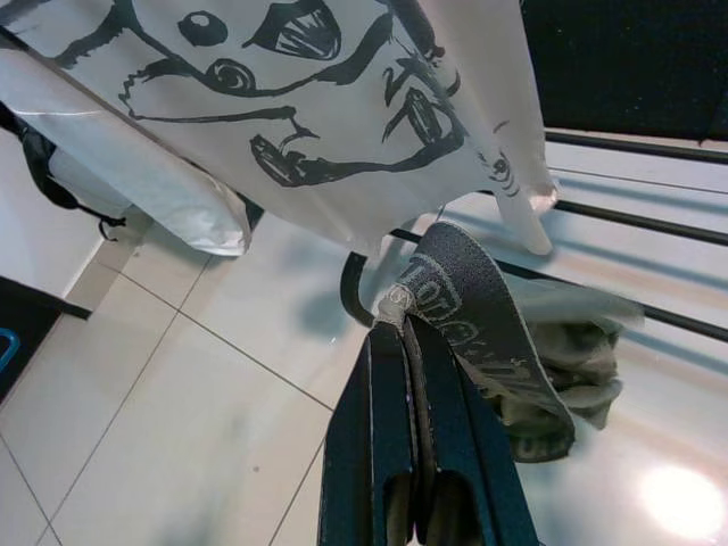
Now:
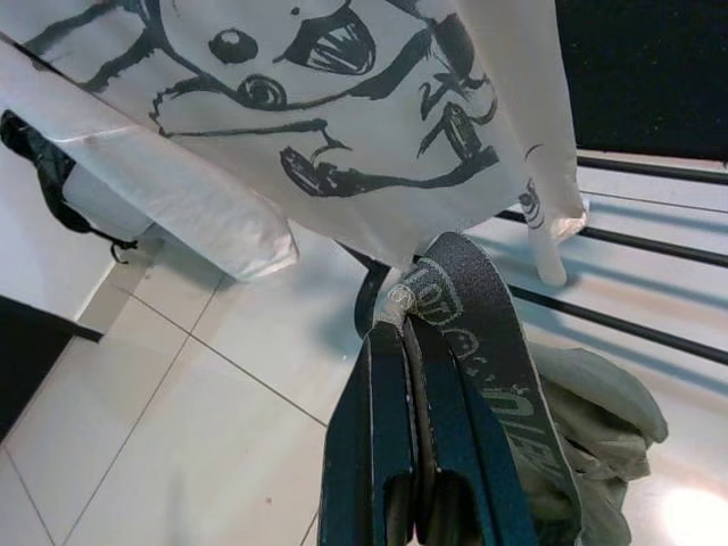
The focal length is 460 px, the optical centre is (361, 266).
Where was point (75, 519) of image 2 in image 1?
[66, 490]
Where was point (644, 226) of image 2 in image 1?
[621, 203]
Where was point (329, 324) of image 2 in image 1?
[314, 303]
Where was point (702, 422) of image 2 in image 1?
[668, 387]
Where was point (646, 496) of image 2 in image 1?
[614, 457]
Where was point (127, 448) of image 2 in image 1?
[117, 422]
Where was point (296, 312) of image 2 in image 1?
[283, 288]
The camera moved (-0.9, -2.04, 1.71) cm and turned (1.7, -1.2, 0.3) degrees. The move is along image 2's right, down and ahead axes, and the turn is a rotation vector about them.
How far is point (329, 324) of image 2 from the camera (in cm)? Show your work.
Same point in image 1: (314, 303)
Lens distortion: small
With the camera's turn undone = (314, 303) rotated by (-1.7, 1.2, -0.3) degrees = (324, 317)
Parallax in y = 317 - 324 = -7 px, too small to triangulate
Depth ≈ 94.6 cm
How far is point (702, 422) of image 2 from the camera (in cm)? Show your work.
Same point in image 1: (668, 387)
Lens distortion: small
With the camera's turn undone = (668, 387) rotated by (-1.7, 1.2, -0.3) degrees = (685, 402)
Parallax in y = 402 - 422 = -20 px
Pixels from centre = 402 - 266 = 136 px
Depth = (focal length · move down - pixels from centre · move ahead) / parallax = (460 · (-2.04) - 136 · 1.71) / (-20) = (-938.4 - 232.56) / (-20) = -1170.96 / (-20) = 58.5 cm
